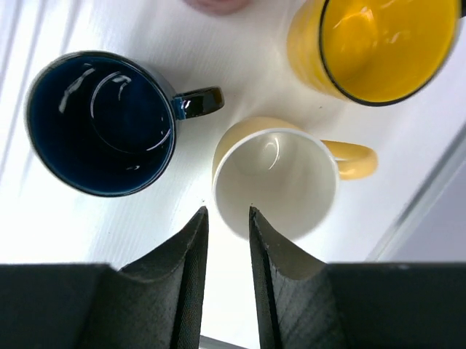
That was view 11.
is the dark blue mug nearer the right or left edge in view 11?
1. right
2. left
2
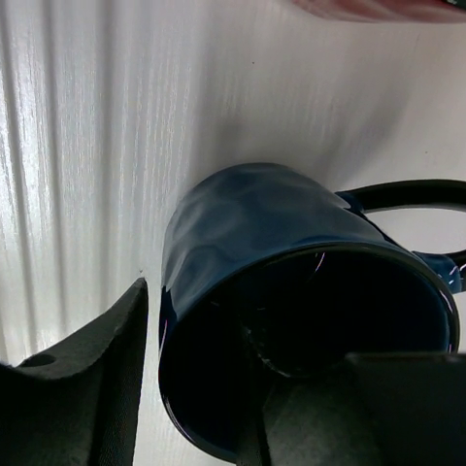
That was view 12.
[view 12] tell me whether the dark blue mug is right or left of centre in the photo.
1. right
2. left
1
